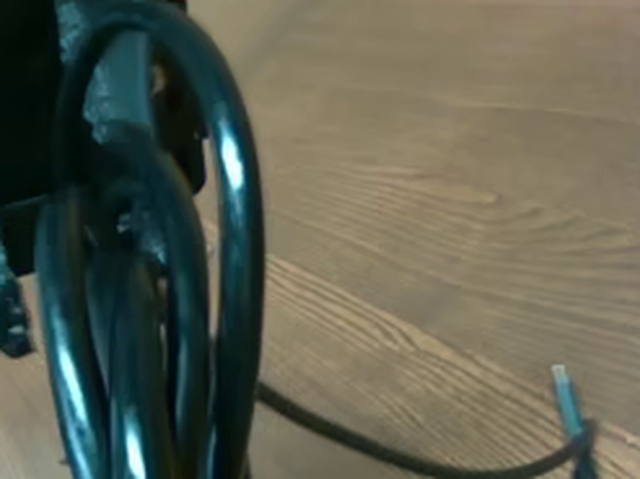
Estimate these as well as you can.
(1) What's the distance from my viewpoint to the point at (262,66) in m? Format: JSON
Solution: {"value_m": 1.02}
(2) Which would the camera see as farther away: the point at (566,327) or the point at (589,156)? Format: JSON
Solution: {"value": "point at (589,156)"}
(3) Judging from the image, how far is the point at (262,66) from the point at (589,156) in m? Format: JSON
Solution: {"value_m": 0.49}
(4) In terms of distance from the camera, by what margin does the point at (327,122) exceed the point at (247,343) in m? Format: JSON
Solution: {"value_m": 0.76}
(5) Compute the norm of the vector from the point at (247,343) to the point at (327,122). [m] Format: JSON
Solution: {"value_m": 0.77}
